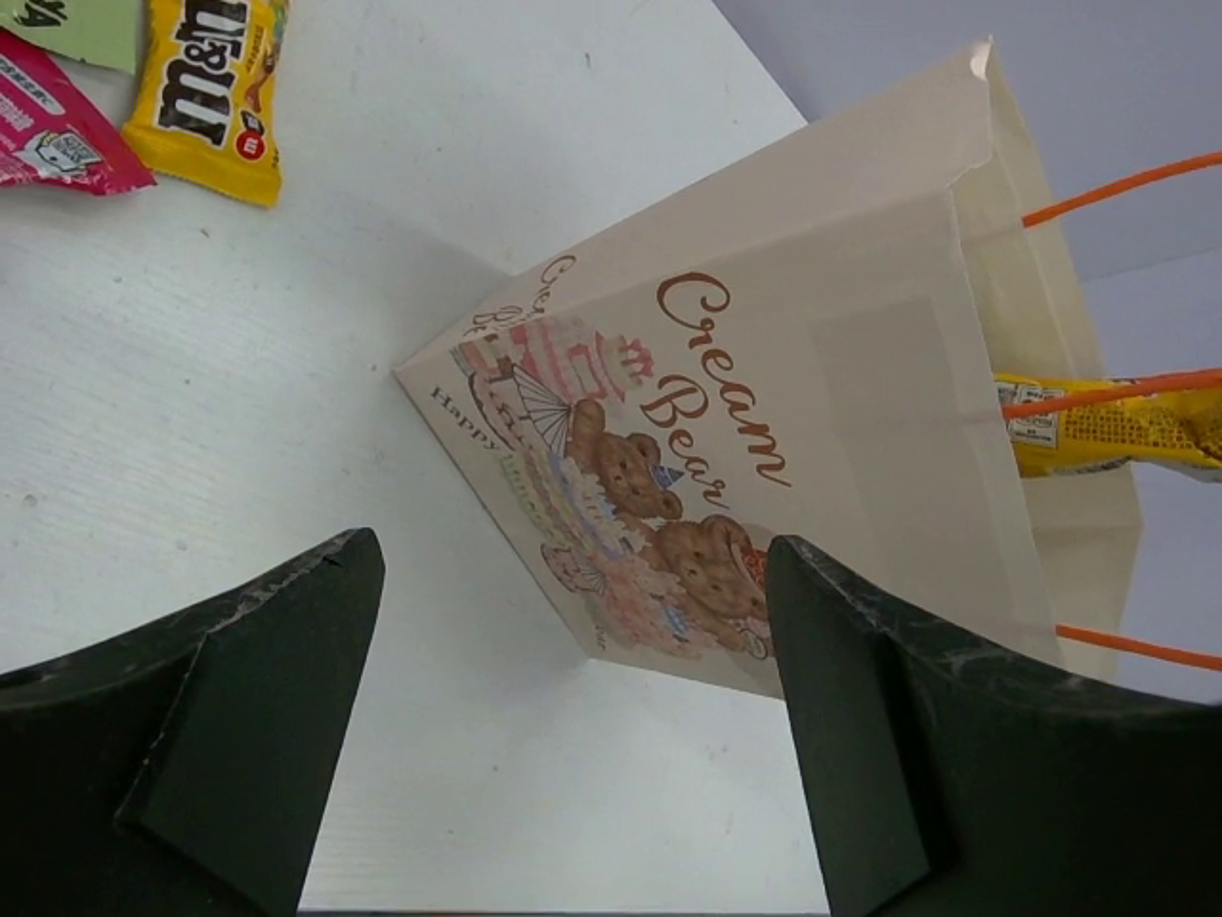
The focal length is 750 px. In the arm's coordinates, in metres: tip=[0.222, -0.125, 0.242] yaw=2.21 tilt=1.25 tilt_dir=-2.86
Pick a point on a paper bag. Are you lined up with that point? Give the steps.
Paper bag: at (760, 362)
Spot straight below the gripper: (178, 586)
Gap right in the image ~ 0.099 m
Gap up in the image ~ 0.070 m
Image right, in the arm's axes = (cos(yaw), sin(yaw)) = (cos(2.21), sin(2.21)) = (-0.597, 0.803)
Image up, in the arm's axes = (-sin(yaw), cos(yaw)) = (-0.803, -0.597)
Move = gap right * image right + gap up * image up = 0.099 * (-0.597, 0.803) + 0.070 * (-0.803, -0.597) = (-0.115, 0.038) m
New position = tip + move = (0.222, -0.125) + (-0.115, 0.038) = (0.107, -0.087) m
Distance to move = sqrt((-0.115)**2 + 0.038**2) = 0.121 m
Lined up (within 0.02 m)? 0.121 >= 0.02, so no
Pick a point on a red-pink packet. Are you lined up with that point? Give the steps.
Red-pink packet: at (58, 142)
Spot straight below the gripper: (178, 586)
Gap right in the image ~ -0.067 m
Gap up in the image ~ 0.158 m
Image right, in the arm's axes = (cos(yaw), sin(yaw)) = (cos(2.21), sin(2.21)) = (-0.597, 0.803)
Image up, in the arm's axes = (-sin(yaw), cos(yaw)) = (-0.803, -0.597)
Move = gap right * image right + gap up * image up = -0.067 * (-0.597, 0.803) + 0.158 * (-0.803, -0.597) = (-0.087, -0.148) m
New position = tip + move = (0.222, -0.125) + (-0.087, -0.148) = (0.135, -0.273) m
Distance to move = sqrt((-0.087)**2 + (-0.148)**2) = 0.172 m
Lined up (within 0.02 m)? 0.172 >= 0.02, so no
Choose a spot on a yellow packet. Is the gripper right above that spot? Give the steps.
Yellow packet: at (201, 119)
Spot straight below the gripper: (178, 586)
Gap right in the image ~ -0.022 m (as if seen from straight overhead; perspective puts the point's pixel right of the landing spot)
Gap up in the image ~ 0.192 m
Image right, in the arm's axes = (cos(yaw), sin(yaw)) = (cos(2.21), sin(2.21)) = (-0.597, 0.803)
Image up, in the arm's axes = (-sin(yaw), cos(yaw)) = (-0.803, -0.597)
Move = gap right * image right + gap up * image up = -0.022 * (-0.597, 0.803) + 0.192 * (-0.803, -0.597) = (-0.141, -0.132) m
New position = tip + move = (0.222, -0.125) + (-0.141, -0.132) = (0.081, -0.257) m
Distance to move = sqrt((-0.141)**2 + (-0.132)**2) = 0.193 m
Lined up (within 0.02 m)? 0.193 >= 0.02, so no
